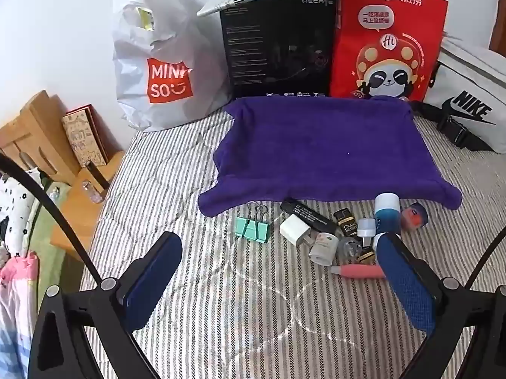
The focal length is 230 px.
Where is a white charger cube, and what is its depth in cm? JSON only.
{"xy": [293, 228], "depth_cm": 27.3}
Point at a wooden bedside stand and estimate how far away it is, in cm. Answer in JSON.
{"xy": [86, 214], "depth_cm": 49.9}
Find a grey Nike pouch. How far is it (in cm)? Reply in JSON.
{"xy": [464, 70], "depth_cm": 35.2}
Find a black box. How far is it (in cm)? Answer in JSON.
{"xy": [278, 39], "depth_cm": 38.4}
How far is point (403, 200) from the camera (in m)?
0.317
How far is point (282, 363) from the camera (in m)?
0.183
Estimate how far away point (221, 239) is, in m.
0.291
